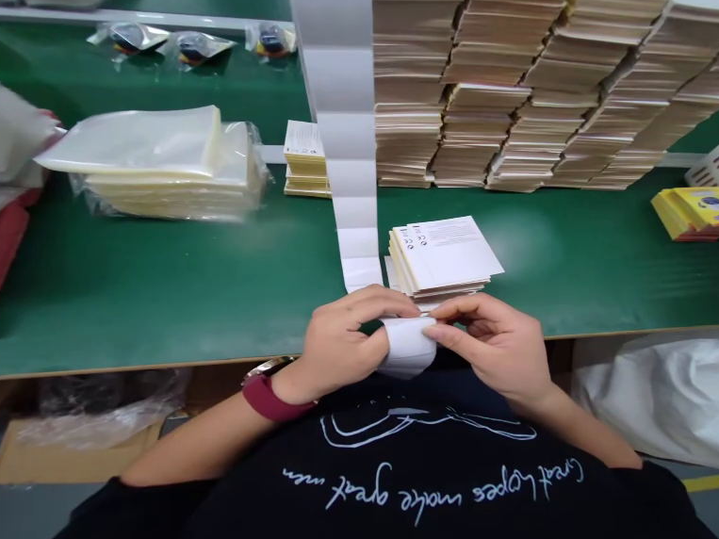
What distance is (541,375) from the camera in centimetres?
19.1

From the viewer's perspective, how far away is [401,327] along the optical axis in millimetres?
211

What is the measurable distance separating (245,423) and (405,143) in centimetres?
39.9

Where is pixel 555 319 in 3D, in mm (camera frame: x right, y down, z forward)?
(236, 78, 326)

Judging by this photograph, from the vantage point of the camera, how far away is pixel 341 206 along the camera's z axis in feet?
0.949

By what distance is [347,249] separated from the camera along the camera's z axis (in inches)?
12.24

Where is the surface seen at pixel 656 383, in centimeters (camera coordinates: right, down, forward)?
(47.1, 23.7, 39.5)

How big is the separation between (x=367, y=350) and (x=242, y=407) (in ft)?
0.468

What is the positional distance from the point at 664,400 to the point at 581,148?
50.1 centimetres

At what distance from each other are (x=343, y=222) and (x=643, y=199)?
18.76 inches

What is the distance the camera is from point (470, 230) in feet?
0.976

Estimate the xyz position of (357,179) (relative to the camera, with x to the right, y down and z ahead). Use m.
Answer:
(0.000, -0.100, 0.266)

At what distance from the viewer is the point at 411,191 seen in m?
0.430

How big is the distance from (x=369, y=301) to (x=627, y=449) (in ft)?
1.045

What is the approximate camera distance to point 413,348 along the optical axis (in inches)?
8.58

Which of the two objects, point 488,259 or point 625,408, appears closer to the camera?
point 488,259

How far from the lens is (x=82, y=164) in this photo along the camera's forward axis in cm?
31.3

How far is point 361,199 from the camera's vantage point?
11.16 inches

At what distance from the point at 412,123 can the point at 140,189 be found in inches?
11.10
